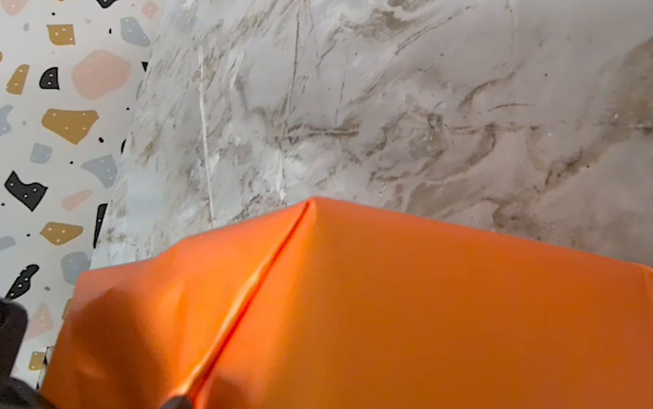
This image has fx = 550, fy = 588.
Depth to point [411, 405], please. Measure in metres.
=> 0.087 m
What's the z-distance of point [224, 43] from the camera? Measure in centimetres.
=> 48.7 cm
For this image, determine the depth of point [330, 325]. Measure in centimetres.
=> 8.6 cm
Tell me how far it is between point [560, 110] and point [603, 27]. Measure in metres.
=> 0.033 m
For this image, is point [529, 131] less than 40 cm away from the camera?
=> yep
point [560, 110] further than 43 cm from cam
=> nope
